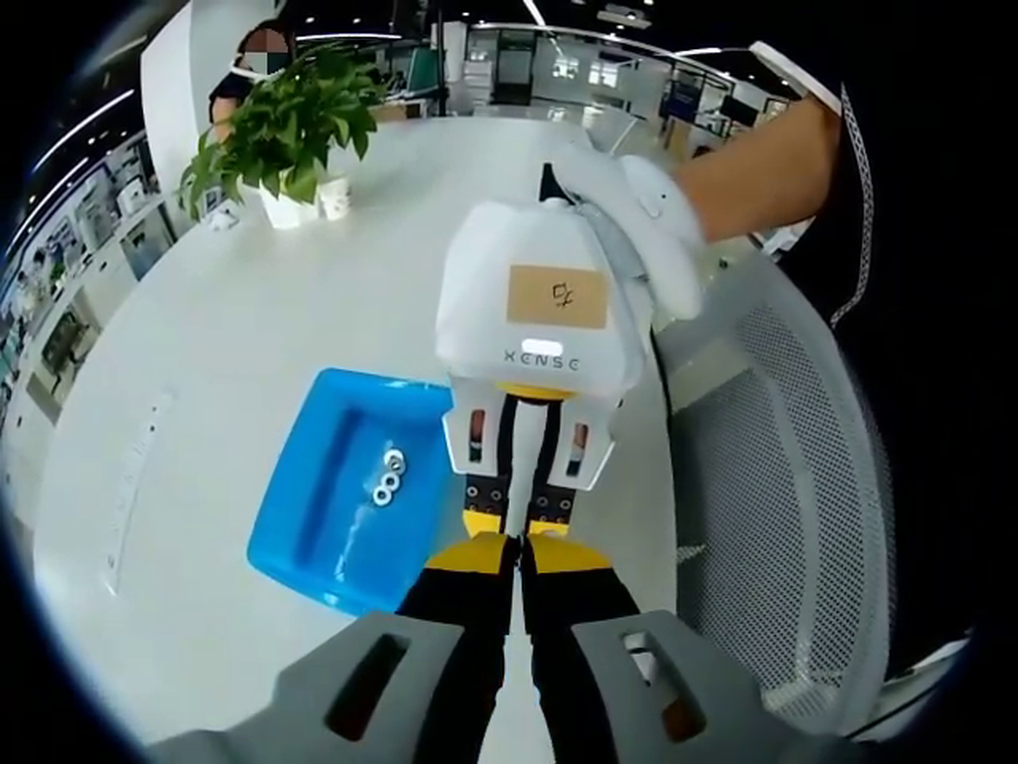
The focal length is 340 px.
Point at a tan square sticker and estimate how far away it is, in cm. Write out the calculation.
Position in the image: (546, 295)
Endpoints: (510, 293), (607, 300)
Apparent size = sqrt((607 - 510)^2 + (300 - 293)^2) = 97 px
Physical size ≈ 2.4 cm
Depth = focal length * physical size / apparent size = 340 * 2.4 / 97 = 8.4 cm
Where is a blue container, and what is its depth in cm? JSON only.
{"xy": [341, 549], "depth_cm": 20.5}
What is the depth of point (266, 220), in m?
0.521
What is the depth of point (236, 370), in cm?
29.1
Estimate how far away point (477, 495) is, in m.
0.165
